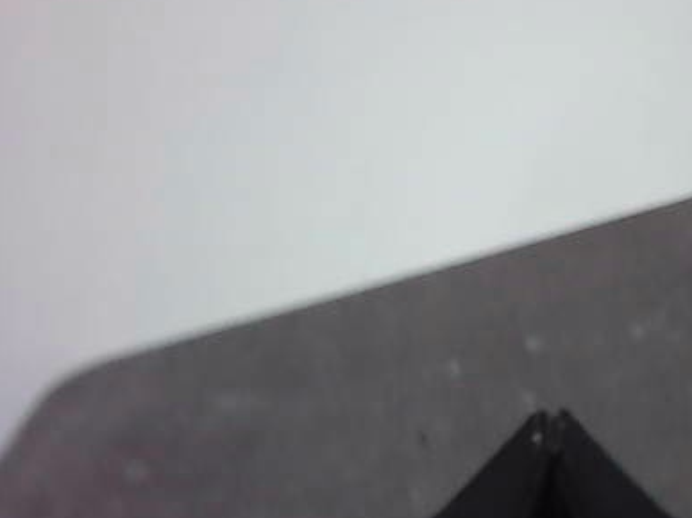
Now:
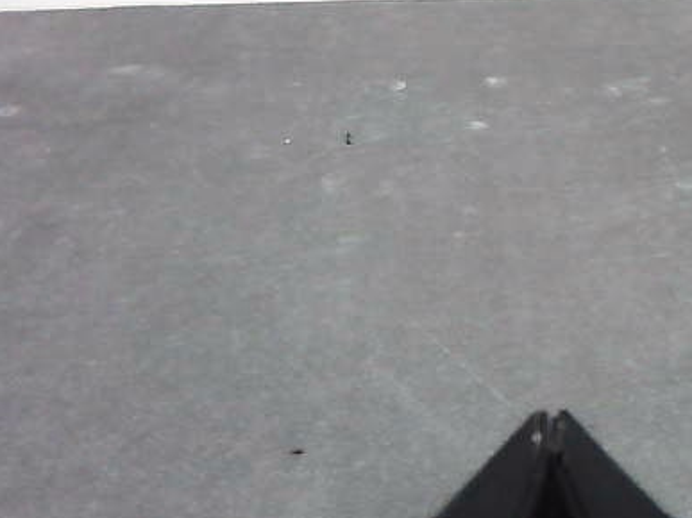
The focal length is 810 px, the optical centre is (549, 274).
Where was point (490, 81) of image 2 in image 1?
[530, 345]
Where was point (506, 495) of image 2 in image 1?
on the gripper
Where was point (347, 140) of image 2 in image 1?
[423, 441]
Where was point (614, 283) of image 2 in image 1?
out of view
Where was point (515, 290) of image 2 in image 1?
out of view
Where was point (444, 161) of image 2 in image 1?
hidden
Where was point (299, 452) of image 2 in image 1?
out of view
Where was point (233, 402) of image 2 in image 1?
out of view
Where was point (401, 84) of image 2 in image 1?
[456, 366]
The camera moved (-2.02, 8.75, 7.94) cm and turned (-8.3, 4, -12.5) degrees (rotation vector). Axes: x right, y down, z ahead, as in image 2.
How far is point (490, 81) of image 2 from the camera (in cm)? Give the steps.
Same point in image 1: (530, 345)
Lens distortion: small
Corrected for the turn = (530, 345) rotated by (8.3, -4, 12.5) degrees = (471, 216)
Disparity in y = 216 - 81 = 135 px
Pixels from centre = 216 - 274 = -58 px
Depth = (focal length * move down - pixels from centre * move ahead) / disparity = (810 * 8.75 - (-58) * 7.94) / 135 = (7087.5 - (-460.52)) / 135 = 7548.02 / 135 = 55.9 cm
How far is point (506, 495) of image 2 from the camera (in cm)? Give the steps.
Same point in image 1: it moves with the camera, so can't triangulate
Depth ~ 9.9 cm
